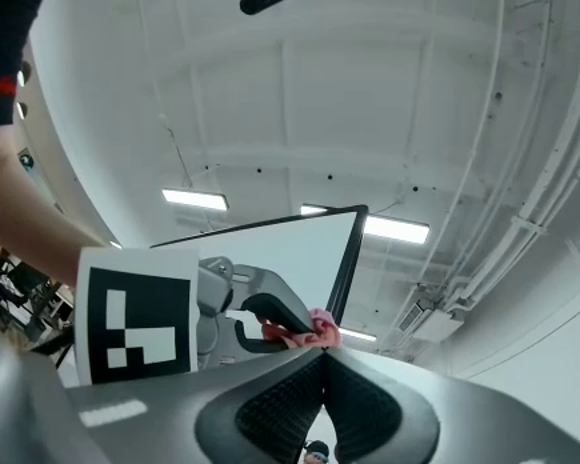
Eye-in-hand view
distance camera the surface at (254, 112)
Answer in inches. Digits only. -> 99.4
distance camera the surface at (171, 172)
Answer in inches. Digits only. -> 152.9
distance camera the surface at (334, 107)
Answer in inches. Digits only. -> 81.9
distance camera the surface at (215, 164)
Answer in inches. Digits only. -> 129.6
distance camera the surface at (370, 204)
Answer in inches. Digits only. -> 100.1
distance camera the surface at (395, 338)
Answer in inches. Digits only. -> 144.8
